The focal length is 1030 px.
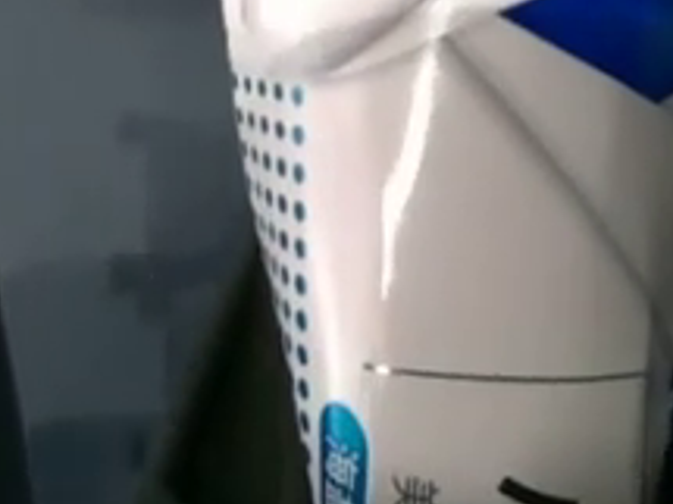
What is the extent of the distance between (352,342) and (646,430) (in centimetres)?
2.1

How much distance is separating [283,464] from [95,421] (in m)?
0.058

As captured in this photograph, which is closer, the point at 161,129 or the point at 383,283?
the point at 383,283

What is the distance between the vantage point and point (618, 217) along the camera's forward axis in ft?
0.205

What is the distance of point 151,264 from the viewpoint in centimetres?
13.7

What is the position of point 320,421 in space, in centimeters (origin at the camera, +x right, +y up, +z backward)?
(-0.2, -1.2, -7.3)

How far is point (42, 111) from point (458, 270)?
8.4cm

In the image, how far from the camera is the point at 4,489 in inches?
5.17

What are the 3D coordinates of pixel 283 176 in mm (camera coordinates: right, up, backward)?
(-4, 5, -68)

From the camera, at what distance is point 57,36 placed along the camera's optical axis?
0.132 m

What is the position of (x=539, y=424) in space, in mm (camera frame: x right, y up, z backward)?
(13, -11, -68)

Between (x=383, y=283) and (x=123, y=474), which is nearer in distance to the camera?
(x=383, y=283)

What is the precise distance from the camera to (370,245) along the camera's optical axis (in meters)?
0.064

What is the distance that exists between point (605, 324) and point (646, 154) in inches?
0.44

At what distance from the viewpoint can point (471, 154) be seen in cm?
6.0

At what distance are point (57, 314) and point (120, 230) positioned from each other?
1.4 centimetres

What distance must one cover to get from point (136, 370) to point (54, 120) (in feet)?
0.113

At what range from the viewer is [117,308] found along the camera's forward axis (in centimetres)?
13.5

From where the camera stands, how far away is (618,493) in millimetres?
72

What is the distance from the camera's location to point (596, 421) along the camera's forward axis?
0.224 ft
